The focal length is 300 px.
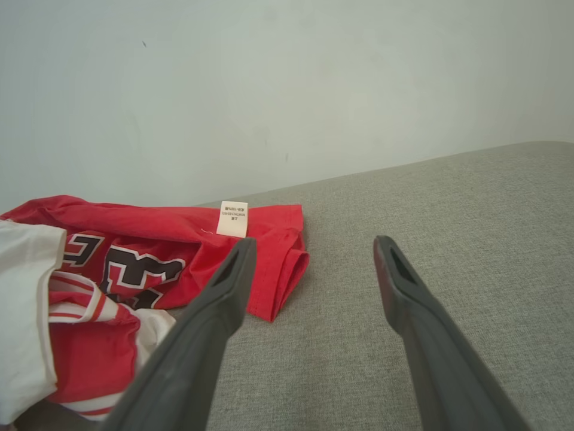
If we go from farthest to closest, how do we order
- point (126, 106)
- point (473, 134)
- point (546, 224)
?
point (126, 106) > point (473, 134) > point (546, 224)

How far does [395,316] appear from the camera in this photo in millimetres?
81

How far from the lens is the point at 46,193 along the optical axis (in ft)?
2.18

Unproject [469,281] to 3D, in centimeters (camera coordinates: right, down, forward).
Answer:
(12.9, 4.7, 19.3)

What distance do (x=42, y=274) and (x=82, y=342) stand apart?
0.05m

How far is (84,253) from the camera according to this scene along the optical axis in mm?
249

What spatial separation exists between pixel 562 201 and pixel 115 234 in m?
0.39

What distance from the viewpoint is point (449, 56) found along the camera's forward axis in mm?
442

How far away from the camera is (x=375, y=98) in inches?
19.35

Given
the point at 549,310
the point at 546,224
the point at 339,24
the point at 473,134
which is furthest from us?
the point at 473,134

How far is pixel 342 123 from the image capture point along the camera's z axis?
519mm

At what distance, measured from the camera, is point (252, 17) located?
0.46m

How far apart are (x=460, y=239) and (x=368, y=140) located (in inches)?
13.39

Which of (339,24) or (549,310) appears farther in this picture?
(339,24)

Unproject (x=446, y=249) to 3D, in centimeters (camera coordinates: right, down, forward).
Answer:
(13.0, 2.7, 22.3)

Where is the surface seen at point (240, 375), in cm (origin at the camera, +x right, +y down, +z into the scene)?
(-2.9, 10.1, 18.9)

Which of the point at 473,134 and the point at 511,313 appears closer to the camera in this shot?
the point at 511,313

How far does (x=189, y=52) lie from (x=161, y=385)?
54.3 centimetres

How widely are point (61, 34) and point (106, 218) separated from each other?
454 millimetres

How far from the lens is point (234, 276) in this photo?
9.1 centimetres

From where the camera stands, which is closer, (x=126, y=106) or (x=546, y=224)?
(x=546, y=224)

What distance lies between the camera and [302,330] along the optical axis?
0.661 ft

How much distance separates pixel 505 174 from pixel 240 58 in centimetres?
42.9
